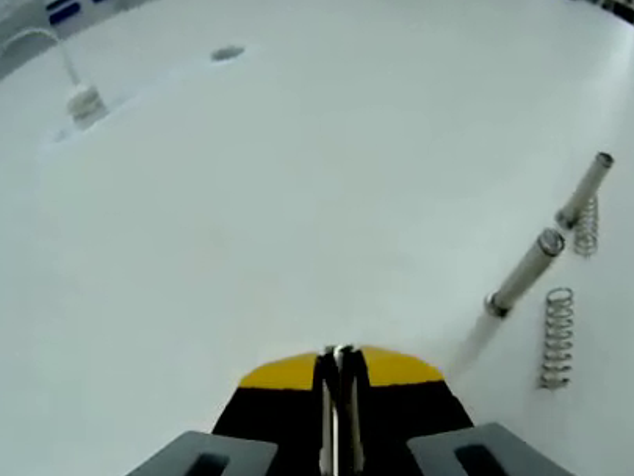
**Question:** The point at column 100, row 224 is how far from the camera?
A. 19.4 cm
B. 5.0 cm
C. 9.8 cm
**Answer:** A.

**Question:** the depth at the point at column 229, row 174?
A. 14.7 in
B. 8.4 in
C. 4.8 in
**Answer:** B.

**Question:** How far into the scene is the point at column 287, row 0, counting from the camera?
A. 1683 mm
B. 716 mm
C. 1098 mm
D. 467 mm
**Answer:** D.

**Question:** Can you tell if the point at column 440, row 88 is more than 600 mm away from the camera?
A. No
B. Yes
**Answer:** A.

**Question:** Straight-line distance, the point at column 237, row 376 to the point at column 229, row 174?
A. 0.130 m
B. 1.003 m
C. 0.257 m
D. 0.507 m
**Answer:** A.

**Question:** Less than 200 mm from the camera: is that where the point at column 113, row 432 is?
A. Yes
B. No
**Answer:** A.

